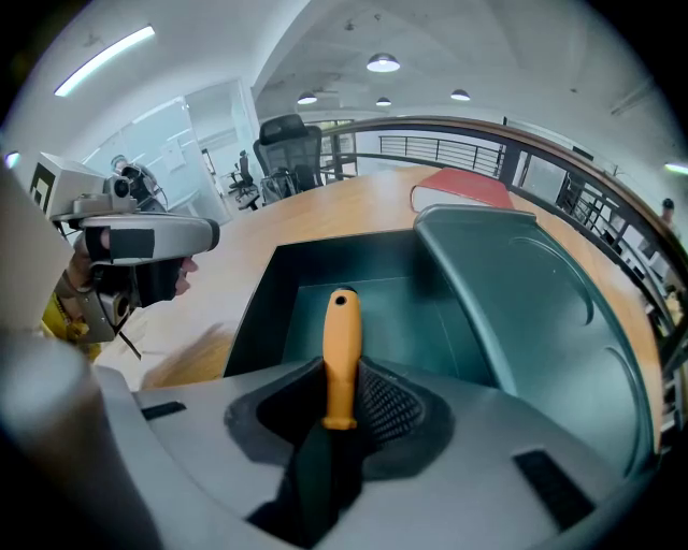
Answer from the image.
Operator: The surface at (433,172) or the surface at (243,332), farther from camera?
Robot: surface at (433,172)
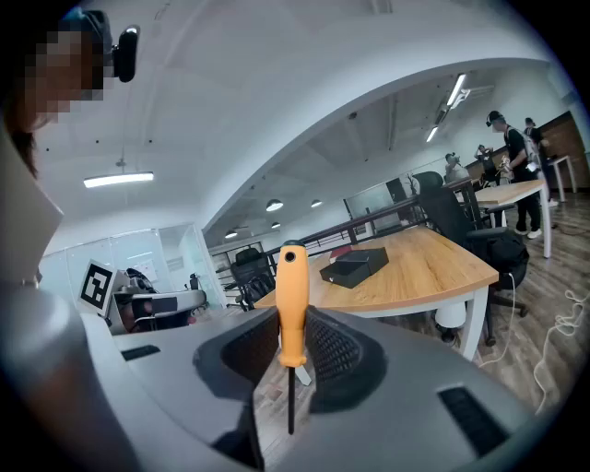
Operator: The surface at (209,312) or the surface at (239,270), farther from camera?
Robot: surface at (209,312)
